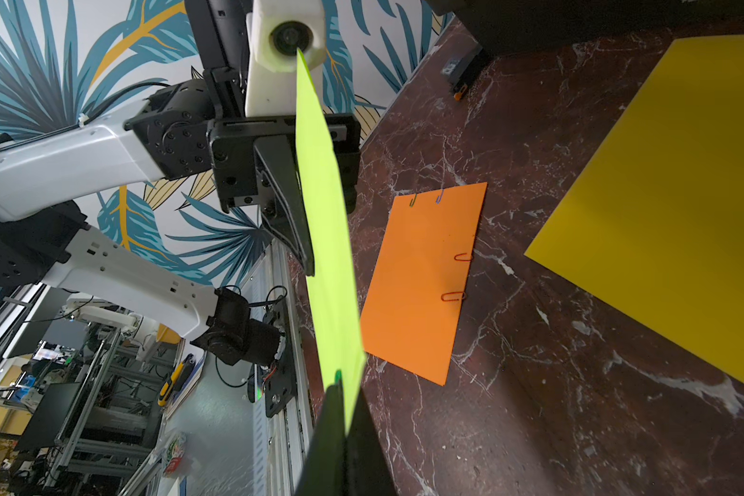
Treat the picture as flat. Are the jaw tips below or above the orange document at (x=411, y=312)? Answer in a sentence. The jaw tips appear below the orange document at (x=411, y=312) in the picture.
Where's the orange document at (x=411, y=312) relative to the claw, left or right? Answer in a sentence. Relative to my fingers, the orange document is on my right.
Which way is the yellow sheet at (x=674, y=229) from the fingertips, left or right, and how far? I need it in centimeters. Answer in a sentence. The left/right displacement of the yellow sheet at (x=674, y=229) relative to the tool tip is 23.1 centimetres right.
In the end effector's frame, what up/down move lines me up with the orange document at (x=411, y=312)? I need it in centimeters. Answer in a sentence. The up/down move of the end effector in its own frame that lines it up with the orange document at (x=411, y=312) is 17.1 centimetres down.
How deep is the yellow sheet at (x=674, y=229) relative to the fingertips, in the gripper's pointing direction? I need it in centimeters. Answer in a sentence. Counting only the direction the gripper points, the yellow sheet at (x=674, y=229) is ahead of the jaw tips by 13.6 centimetres.
